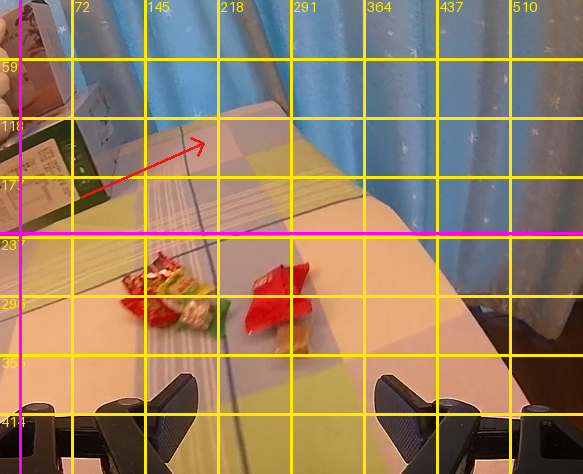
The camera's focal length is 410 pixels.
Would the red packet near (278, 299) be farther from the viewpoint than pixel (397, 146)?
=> No
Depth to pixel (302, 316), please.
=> 300 mm
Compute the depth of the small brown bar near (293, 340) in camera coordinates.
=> 269 mm
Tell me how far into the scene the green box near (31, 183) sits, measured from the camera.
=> 468 mm
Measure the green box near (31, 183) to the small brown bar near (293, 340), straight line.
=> 421 mm
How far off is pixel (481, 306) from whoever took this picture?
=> 1160 mm
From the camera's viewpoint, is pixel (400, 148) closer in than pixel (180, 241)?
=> No
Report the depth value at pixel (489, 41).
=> 700 mm
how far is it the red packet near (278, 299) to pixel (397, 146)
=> 615 mm
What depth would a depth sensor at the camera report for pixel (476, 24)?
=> 678 mm
